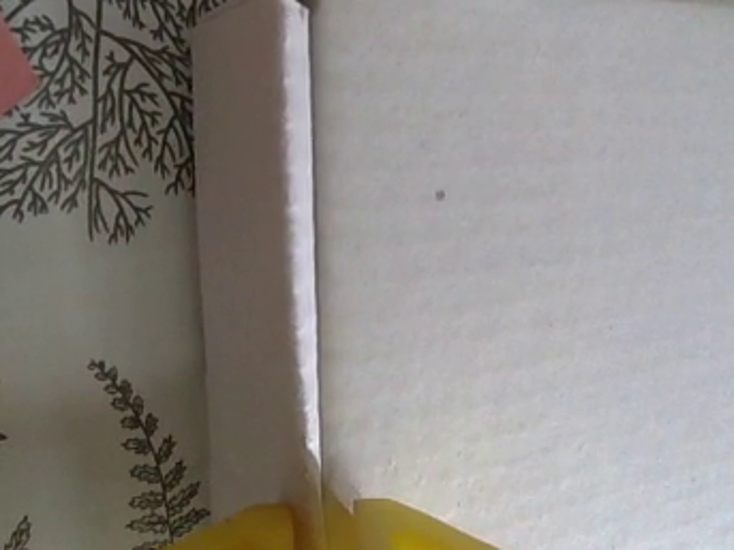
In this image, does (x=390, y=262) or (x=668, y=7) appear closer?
(x=390, y=262)

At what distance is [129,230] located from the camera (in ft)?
0.34

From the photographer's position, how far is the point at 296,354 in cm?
9.3

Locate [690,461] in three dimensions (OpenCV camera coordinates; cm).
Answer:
(4.9, 2.8, 13.0)

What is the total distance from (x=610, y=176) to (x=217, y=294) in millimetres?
55

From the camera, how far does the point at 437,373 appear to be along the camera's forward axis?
102 millimetres

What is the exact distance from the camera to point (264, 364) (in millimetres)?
98

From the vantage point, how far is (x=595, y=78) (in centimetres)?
11.3

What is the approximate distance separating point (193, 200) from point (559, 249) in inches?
1.91

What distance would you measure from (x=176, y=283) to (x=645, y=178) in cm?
6.7

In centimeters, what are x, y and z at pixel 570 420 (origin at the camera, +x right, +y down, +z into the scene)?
(2.7, 1.9, 11.5)

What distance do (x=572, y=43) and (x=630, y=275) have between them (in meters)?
0.03

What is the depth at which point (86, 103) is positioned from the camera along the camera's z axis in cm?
10.0

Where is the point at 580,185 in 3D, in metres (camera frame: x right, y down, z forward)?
(0.028, -0.012, 0.112)

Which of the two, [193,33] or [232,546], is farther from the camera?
[193,33]

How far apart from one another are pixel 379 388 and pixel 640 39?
6.2cm

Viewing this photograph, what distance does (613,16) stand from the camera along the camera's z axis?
11.3 cm

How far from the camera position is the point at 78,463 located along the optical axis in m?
0.11

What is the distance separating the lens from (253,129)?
0.10 metres

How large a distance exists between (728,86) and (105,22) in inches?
3.58
